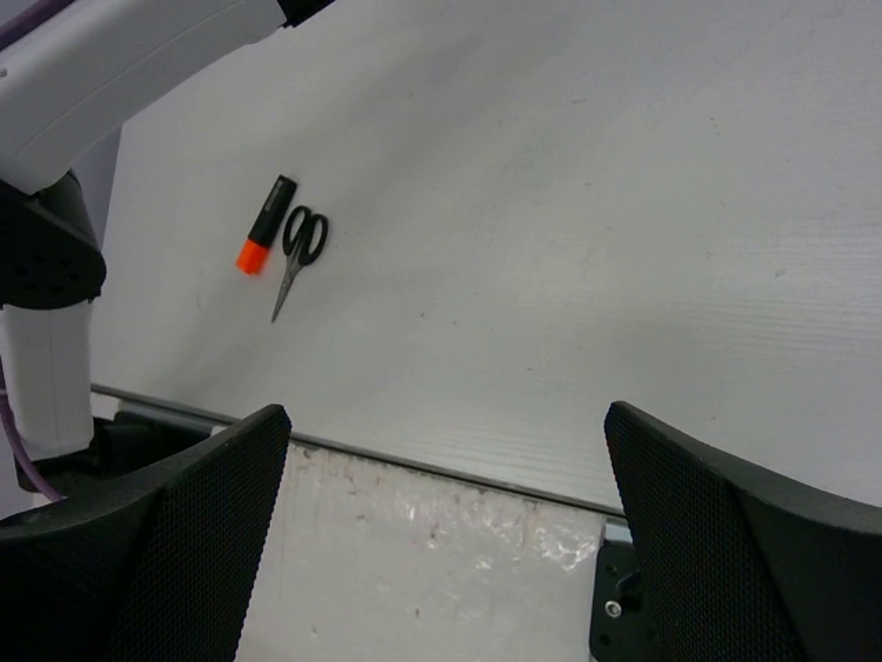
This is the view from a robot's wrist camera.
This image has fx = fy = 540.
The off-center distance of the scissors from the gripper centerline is 14.4 cm left.
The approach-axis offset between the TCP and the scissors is 31.3 cm.
